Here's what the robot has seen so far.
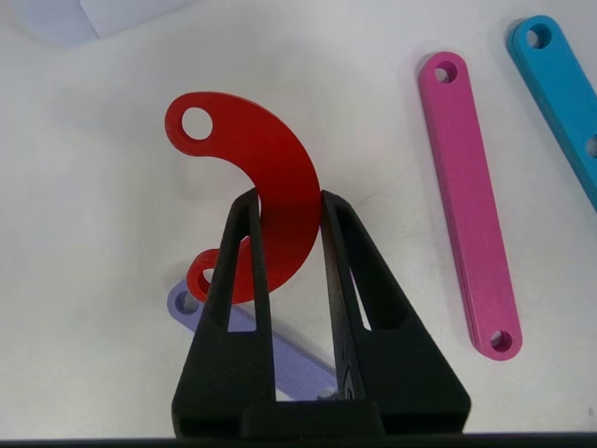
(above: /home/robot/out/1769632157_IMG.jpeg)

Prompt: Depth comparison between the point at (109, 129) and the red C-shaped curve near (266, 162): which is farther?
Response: point at (109, 129)

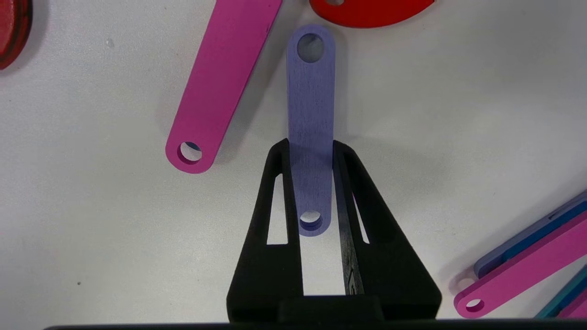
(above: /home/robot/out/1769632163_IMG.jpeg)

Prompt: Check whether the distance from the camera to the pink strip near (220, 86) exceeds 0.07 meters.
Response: Yes.

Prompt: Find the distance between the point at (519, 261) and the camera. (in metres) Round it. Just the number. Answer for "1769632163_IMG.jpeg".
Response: 0.14

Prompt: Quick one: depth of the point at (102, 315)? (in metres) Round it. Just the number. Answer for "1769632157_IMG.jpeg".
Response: 0.17

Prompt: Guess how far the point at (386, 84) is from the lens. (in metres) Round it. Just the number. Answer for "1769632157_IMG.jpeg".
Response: 0.17

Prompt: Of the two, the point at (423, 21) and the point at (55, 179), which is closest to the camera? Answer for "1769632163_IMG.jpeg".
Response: point at (423, 21)

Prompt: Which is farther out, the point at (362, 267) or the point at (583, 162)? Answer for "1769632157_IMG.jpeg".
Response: point at (583, 162)

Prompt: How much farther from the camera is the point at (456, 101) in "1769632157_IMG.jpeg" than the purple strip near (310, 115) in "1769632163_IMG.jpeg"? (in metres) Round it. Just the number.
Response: 0.06

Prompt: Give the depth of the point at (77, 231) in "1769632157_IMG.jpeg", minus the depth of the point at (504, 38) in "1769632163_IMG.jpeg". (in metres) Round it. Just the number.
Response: 0.05

